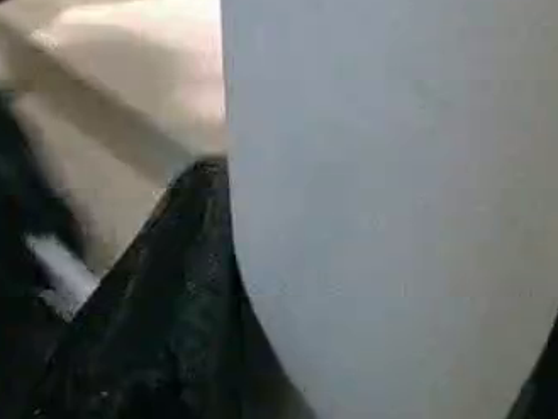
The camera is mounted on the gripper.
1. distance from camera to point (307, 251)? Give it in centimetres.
Approximately 6.3 cm.
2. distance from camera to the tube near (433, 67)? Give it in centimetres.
Approximately 4.9 cm.
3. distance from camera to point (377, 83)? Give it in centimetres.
Approximately 5.1 cm.
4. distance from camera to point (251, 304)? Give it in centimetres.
Approximately 7.3 cm.
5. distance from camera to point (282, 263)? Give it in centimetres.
Approximately 6.6 cm.
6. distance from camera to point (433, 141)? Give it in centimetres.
Approximately 5.3 cm.
